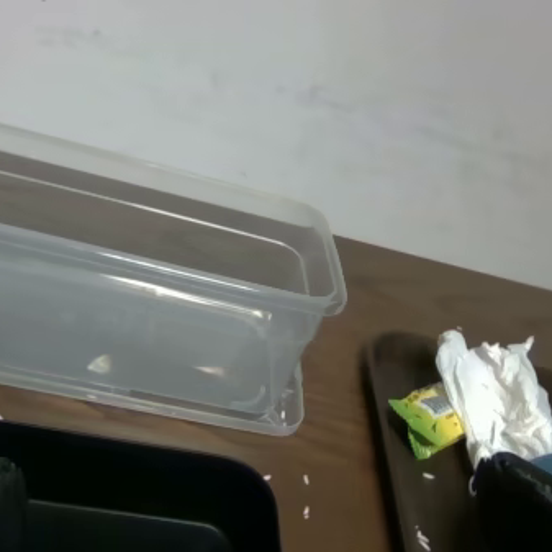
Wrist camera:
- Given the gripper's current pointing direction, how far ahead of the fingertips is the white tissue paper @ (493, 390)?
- The white tissue paper @ (493, 390): 0.226 m.
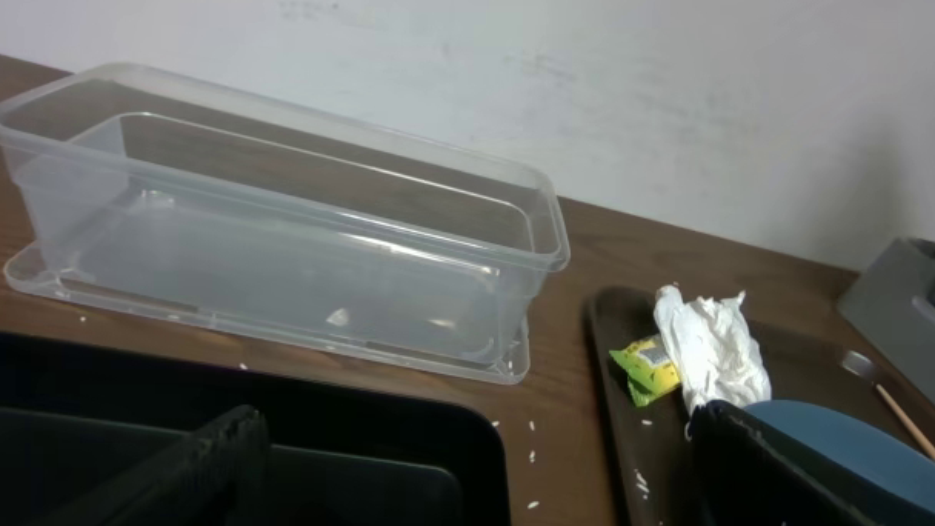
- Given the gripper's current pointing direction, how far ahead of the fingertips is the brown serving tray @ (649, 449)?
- The brown serving tray @ (649, 449): 0.158 m.
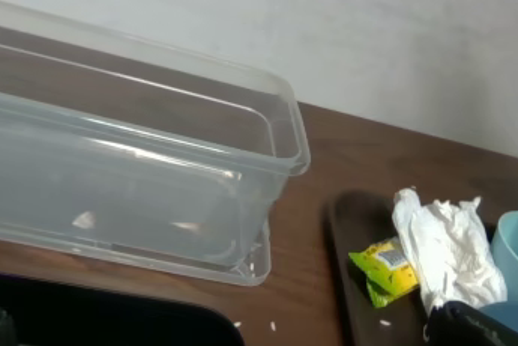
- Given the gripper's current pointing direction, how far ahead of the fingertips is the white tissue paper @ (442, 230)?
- The white tissue paper @ (442, 230): 0.235 m.
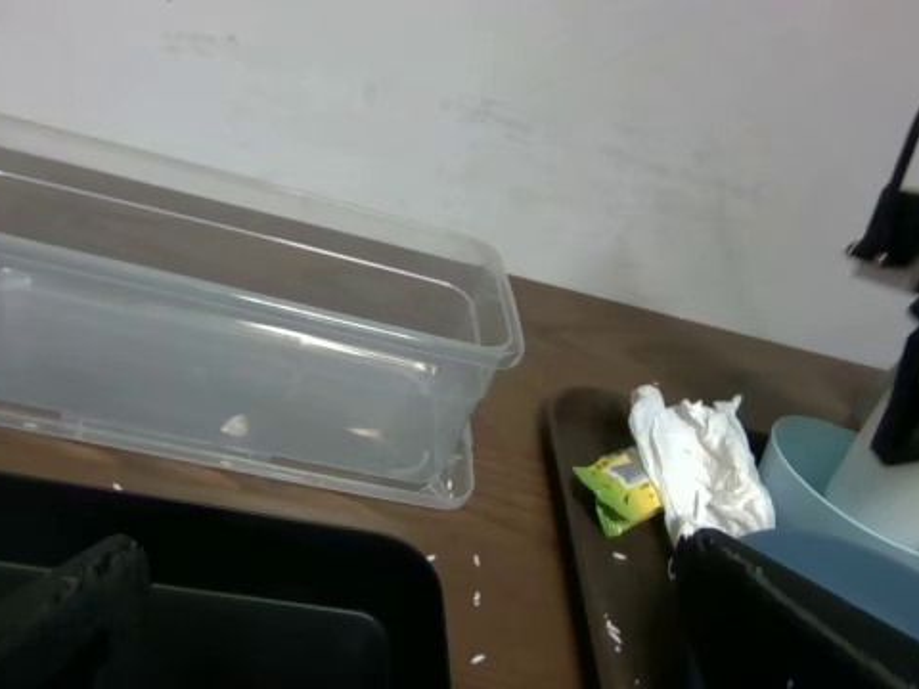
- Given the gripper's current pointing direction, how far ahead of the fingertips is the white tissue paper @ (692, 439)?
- The white tissue paper @ (692, 439): 0.235 m.
